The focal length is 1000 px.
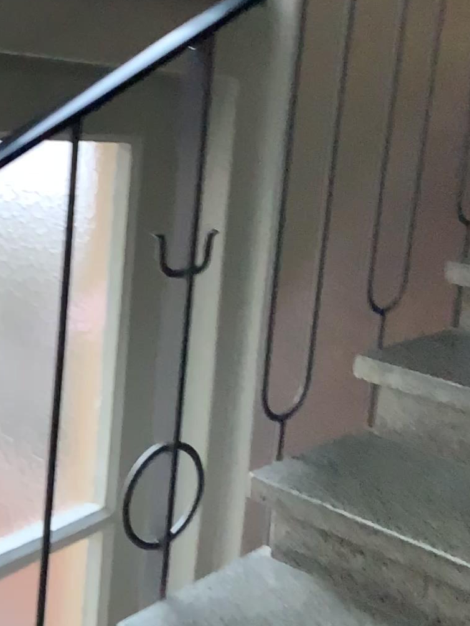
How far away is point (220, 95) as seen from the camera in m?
2.03

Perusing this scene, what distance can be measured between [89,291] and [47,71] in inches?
19.8

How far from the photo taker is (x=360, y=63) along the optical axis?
2232 mm

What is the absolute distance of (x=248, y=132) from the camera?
6.90 ft

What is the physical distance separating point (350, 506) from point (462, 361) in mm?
494

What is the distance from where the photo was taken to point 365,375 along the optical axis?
1948 millimetres

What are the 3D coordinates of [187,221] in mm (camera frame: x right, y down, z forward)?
(-72, -139, 1510)

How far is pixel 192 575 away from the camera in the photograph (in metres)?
2.21

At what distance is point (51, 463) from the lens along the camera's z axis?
4.74 feet

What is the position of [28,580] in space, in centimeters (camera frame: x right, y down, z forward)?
(-31, 40, 149)

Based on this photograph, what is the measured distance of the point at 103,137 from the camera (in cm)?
201

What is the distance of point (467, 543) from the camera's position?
1.57 meters

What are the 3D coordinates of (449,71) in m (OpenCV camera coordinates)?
(0.55, -0.62, 2.56)

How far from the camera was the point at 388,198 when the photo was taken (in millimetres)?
2452
